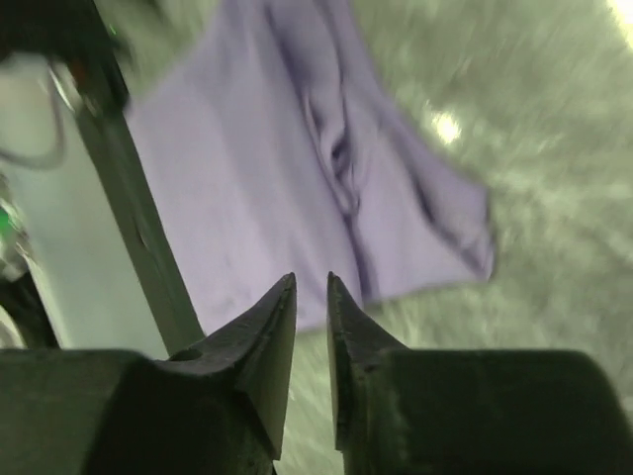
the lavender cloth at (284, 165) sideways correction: Left 26 millimeters
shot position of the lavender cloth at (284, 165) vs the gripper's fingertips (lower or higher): Higher
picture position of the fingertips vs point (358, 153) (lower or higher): Lower
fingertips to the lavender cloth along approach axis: 145 millimeters
